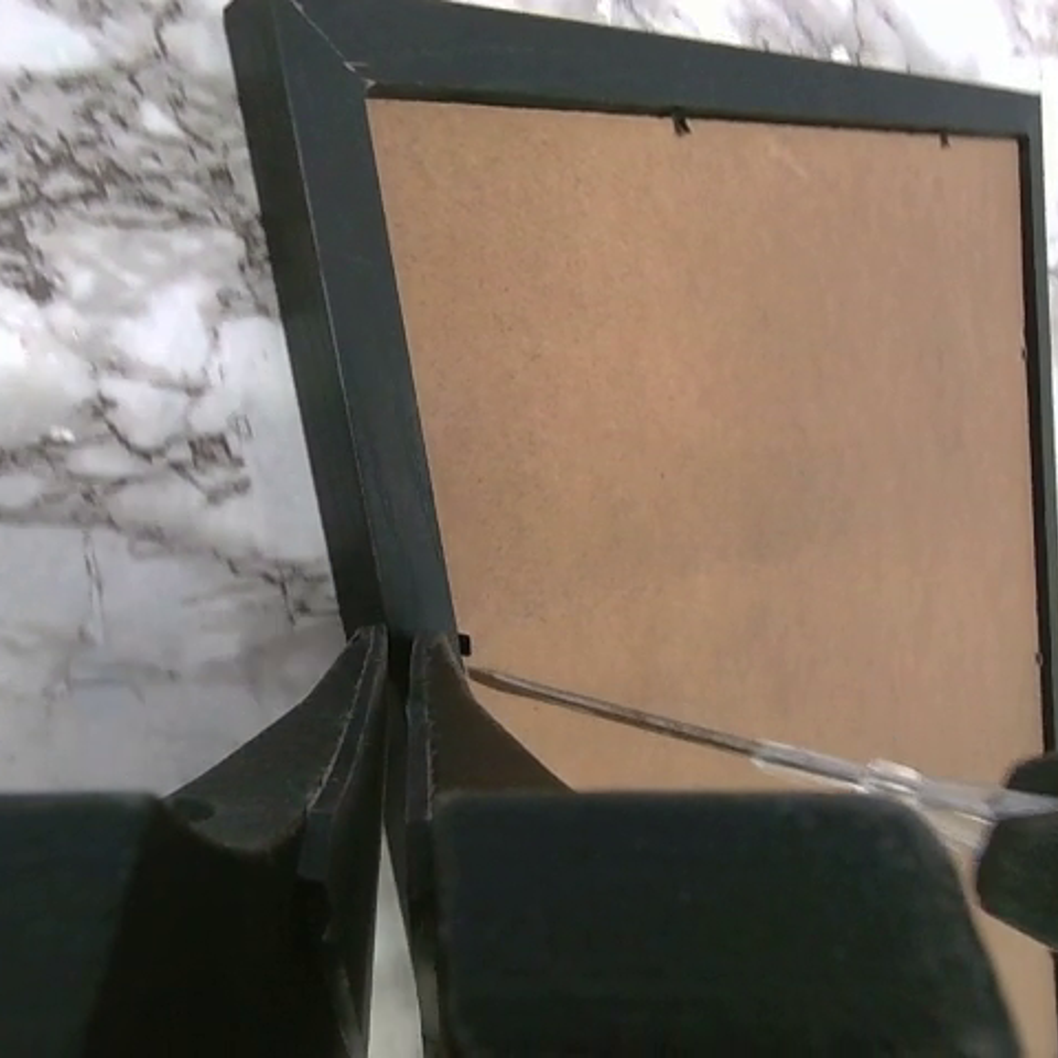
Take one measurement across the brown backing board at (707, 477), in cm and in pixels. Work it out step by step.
Physical size ≈ 14.6 cm
Edge pixels: (693, 124), (718, 725)
Size in the image = √((718 − 693)² + (725 − 124)²) = 602 px
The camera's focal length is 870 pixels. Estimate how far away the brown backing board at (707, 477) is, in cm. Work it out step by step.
Depth = focal length × physical size / size in the image = 870 × 14.6 / 602 = 21.1 cm
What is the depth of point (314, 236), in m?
0.140
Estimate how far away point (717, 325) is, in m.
0.210
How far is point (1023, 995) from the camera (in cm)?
35.7
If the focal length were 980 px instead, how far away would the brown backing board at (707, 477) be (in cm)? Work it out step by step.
Depth = focal length × physical size / size in the image = 980 × 14.6 / 602 = 23.8 cm
